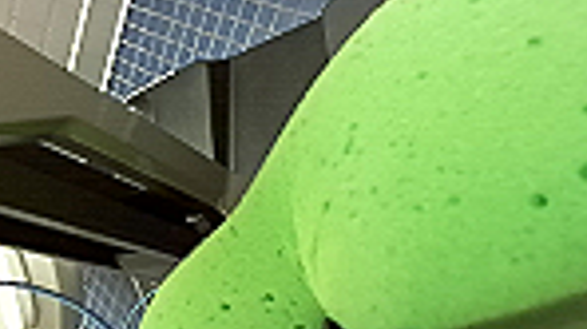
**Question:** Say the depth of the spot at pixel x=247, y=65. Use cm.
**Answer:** About 52.8 centimetres

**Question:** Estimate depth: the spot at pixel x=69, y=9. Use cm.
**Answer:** About 90.2 centimetres

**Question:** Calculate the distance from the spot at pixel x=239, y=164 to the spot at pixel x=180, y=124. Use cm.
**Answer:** About 11.4 centimetres

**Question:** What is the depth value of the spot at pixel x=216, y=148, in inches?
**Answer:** About 19.4 inches

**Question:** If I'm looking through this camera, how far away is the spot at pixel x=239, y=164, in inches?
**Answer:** About 19.6 inches

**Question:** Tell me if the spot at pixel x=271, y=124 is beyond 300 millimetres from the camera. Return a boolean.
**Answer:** True

